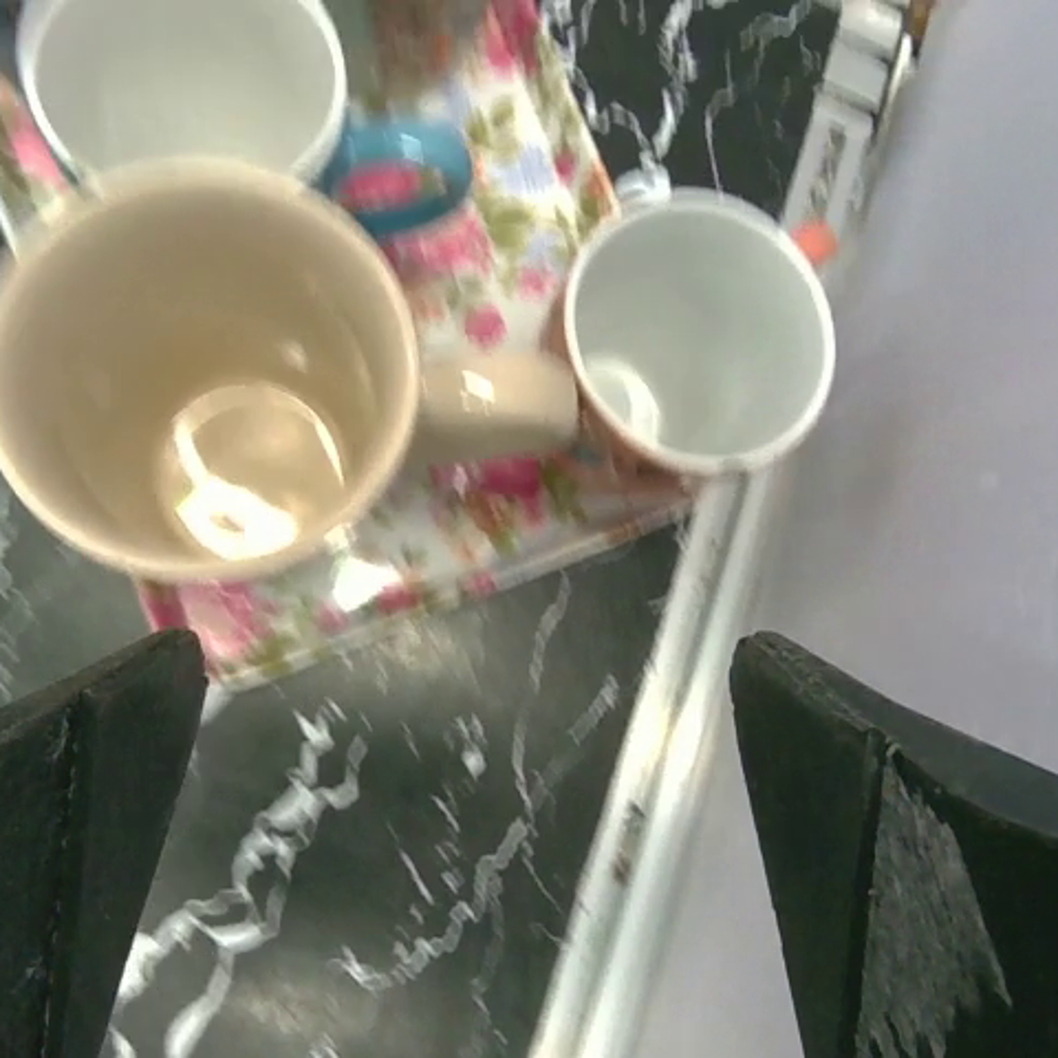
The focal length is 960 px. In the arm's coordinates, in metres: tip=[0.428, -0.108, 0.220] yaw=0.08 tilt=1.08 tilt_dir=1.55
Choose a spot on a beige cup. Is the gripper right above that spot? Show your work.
Beige cup: at (208, 395)
Spot straight below the gripper: (384, 698)
Error right in the image ≈ -0.063 m
Error up in the image ≈ 0.101 m
Image right, in the arm's axes = (cos(yaw), sin(yaw)) = (cos(0.08), sin(0.08)) = (0.997, 0.080)
Image up, in the arm's axes = (-sin(yaw), cos(yaw)) = (-0.080, 0.997)
Move = error right × image right + error up × image up = -0.063 × (0.997, 0.080) + 0.101 × (-0.080, 0.997) = (-0.071, 0.096) m
Target = tip + move = (0.428, -0.108) + (-0.071, 0.096) = (0.357, -0.012) m
Length of the move = √((-0.071)² + 0.096²) = 0.119 m
Lined up (within 0.02 m)? 0.119 ≥ 0.02, so no
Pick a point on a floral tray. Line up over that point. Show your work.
Floral tray: at (479, 527)
Spot straight below the gripper: (384, 698)
Error right in the image ≈ 0.033 m
Error up in the image ≈ 0.062 m
Image right, in the arm's axes = (cos(yaw), sin(yaw)) = (cos(0.08), sin(0.08)) = (0.997, 0.080)
Image up, in the arm's axes = (-sin(yaw), cos(yaw)) = (-0.080, 0.997)
Move = error right × image right + error up × image up = 0.033 × (0.997, 0.080) + 0.062 × (-0.080, 0.997) = (0.028, 0.064) m
Target = tip + move = (0.428, -0.108) + (0.028, 0.064) = (0.456, -0.044) m
Length of the move = √(0.028² + 0.064²) = 0.070 m
Lined up before the move (within 0.02 m)? 0.070 ≥ 0.02, so no
